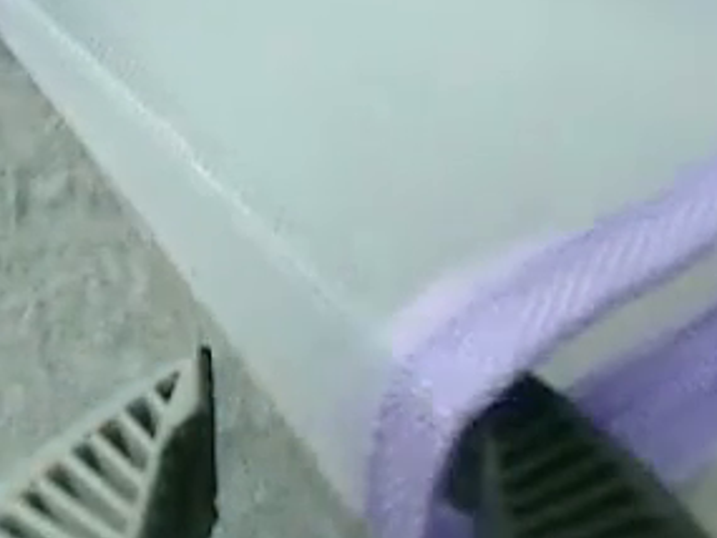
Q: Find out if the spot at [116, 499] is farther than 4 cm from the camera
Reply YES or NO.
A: YES
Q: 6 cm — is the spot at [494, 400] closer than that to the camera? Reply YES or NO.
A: NO
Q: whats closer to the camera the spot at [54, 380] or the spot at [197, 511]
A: the spot at [197, 511]
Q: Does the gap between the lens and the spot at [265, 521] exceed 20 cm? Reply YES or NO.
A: YES
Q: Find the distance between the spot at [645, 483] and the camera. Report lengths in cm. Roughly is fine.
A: ~11 cm
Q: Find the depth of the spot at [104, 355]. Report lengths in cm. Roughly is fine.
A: ~25 cm
